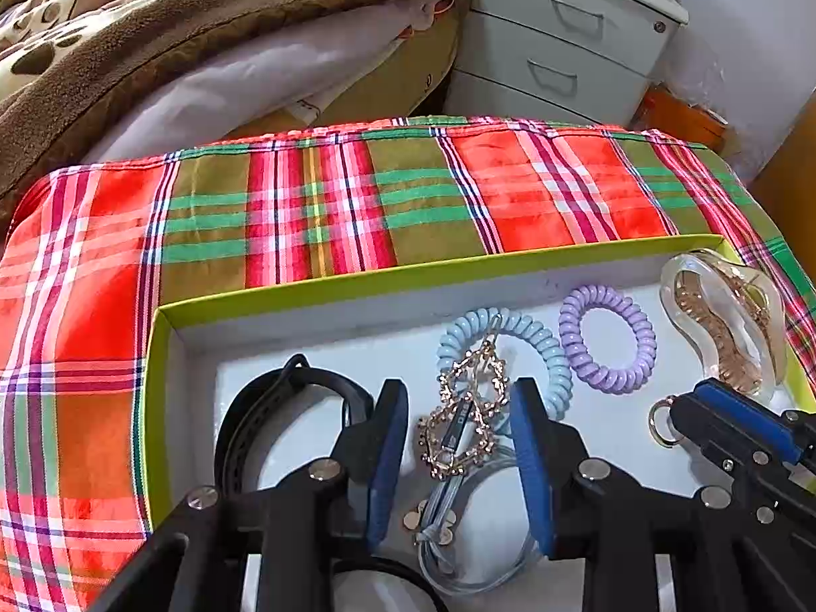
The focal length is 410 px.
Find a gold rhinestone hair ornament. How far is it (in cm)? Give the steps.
Position in the image: (464, 405)
Edge pixels: (439, 385), (498, 411)
Span in pixels = √((498 − 439)² + (411 − 385)²) = 64 px
Physical span ≈ 2.2 cm
Distance from the camera = focal length × physical span ÷ span in pixels = 410 × 2.2 ÷ 64 = 14.1 cm
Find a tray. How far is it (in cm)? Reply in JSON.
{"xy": [371, 327], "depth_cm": 15.5}
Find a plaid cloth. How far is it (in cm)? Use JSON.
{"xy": [108, 243], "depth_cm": 14.3}
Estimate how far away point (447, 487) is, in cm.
12.0
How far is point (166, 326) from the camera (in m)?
0.114
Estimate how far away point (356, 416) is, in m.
0.120
